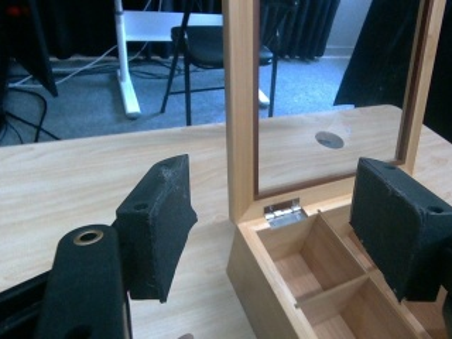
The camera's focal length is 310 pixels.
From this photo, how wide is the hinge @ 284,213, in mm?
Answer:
20 mm
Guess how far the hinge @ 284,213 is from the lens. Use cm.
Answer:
27.7 cm
